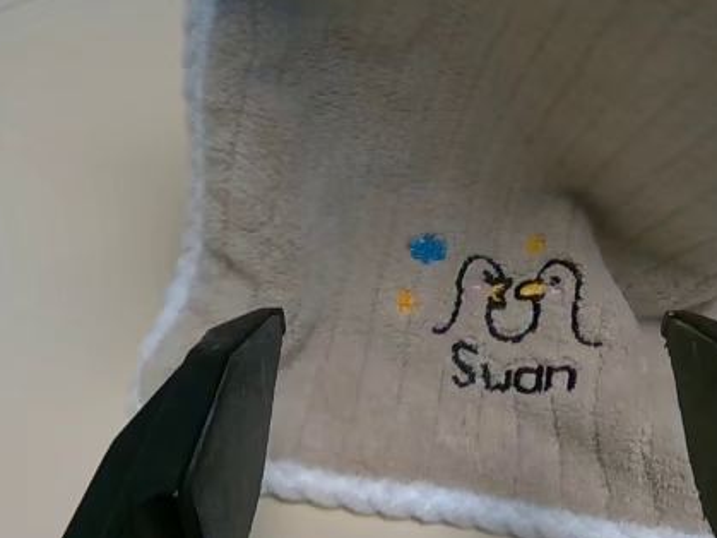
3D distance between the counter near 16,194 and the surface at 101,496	24.9 cm
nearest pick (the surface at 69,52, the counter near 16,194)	the counter near 16,194
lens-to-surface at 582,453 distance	19.1 cm
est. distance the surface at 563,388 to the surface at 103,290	16.2 cm
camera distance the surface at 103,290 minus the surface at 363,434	5.3 cm
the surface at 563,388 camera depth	20.3 cm
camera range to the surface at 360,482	18.1 cm
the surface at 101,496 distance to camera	7.5 cm
